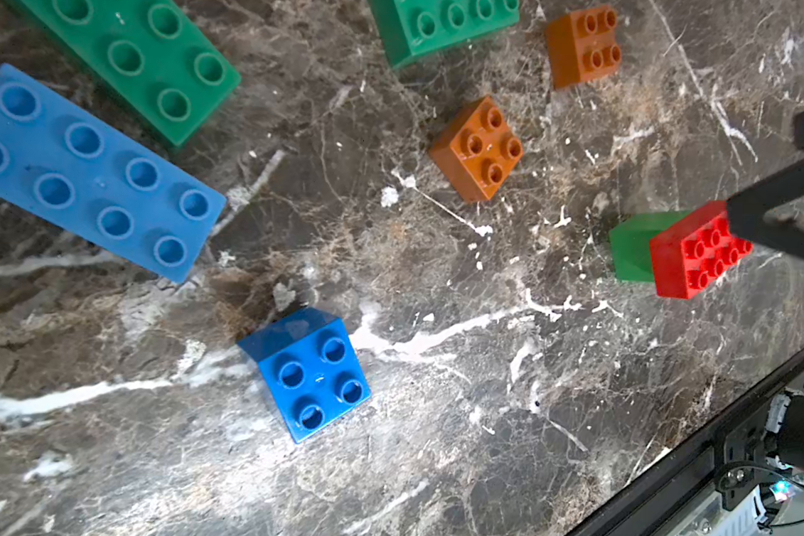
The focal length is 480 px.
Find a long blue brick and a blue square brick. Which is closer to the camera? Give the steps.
Long blue brick: pixel (82, 176), depth ≈ 14.1 cm
Blue square brick: pixel (311, 372), depth ≈ 16.5 cm
Depths: 14.1 < 16.5
Answer: long blue brick
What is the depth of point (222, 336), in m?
0.185
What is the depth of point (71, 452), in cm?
16.3
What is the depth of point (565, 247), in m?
0.284
